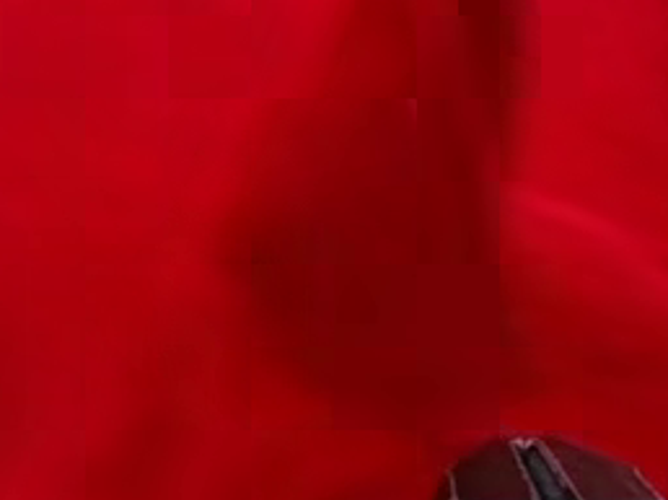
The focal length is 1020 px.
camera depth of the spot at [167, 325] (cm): 12
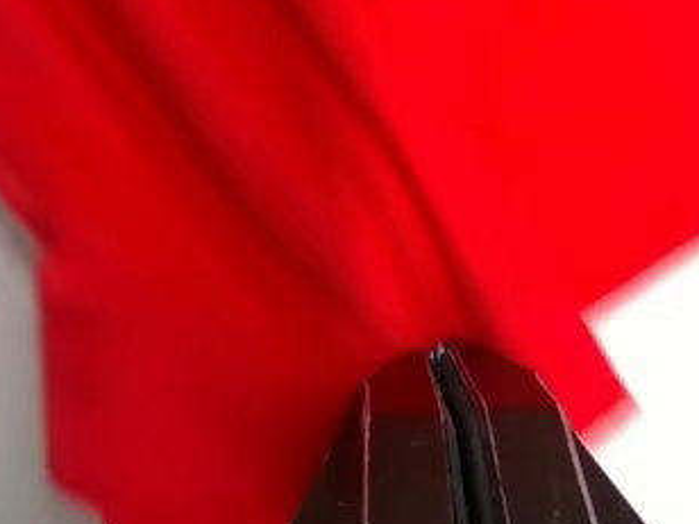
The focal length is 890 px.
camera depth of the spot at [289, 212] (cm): 10
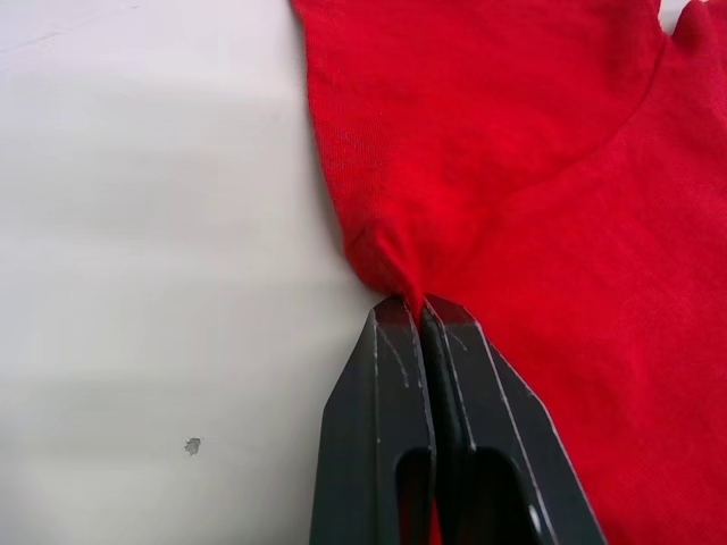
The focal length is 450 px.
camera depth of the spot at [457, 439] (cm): 6
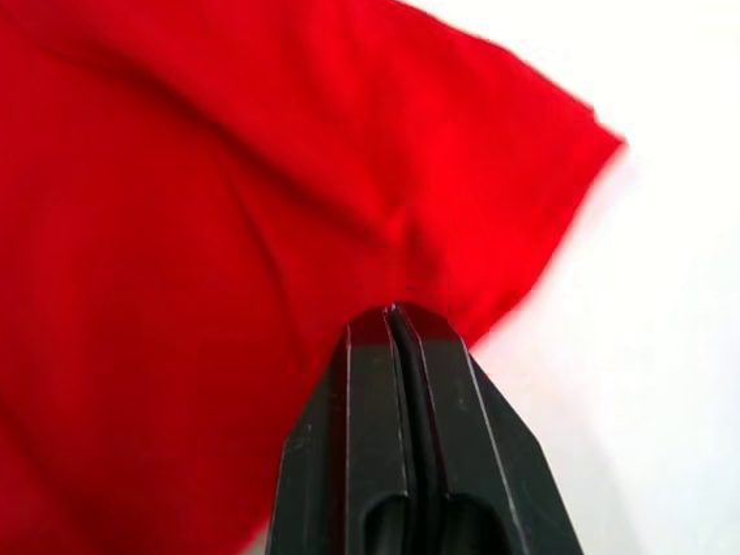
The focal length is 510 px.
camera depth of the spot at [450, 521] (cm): 6
